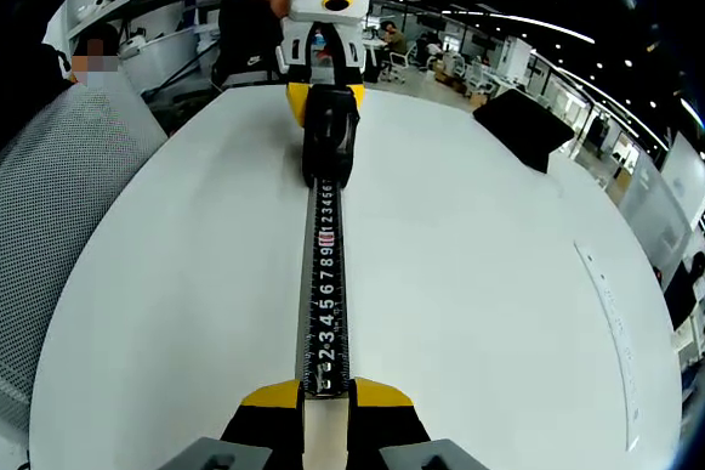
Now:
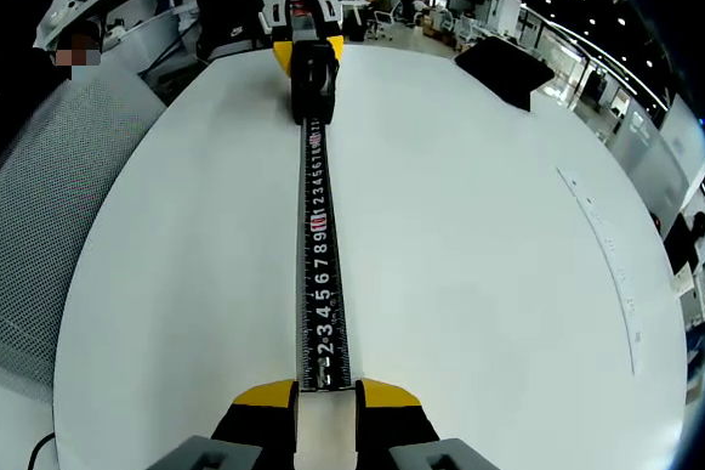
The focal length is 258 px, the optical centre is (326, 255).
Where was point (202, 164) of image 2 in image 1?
[197, 216]
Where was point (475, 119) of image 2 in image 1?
[494, 185]
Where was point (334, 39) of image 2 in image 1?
[355, 88]
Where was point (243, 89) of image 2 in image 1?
[252, 127]
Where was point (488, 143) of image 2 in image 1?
[507, 215]
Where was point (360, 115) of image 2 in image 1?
[377, 177]
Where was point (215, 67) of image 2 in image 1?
[227, 96]
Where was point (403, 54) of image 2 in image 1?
[420, 103]
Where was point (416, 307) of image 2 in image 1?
hidden
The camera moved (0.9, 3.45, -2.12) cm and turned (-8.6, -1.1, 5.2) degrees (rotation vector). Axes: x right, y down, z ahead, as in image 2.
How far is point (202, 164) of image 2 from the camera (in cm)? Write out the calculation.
In image 1: (197, 216)
Lens distortion: too large to triangulate
Estimated depth ≈ 21.5 cm
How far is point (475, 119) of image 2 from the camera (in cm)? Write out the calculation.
In image 1: (494, 185)
Lens distortion: too large to triangulate
Estimated depth ≈ 26.6 cm
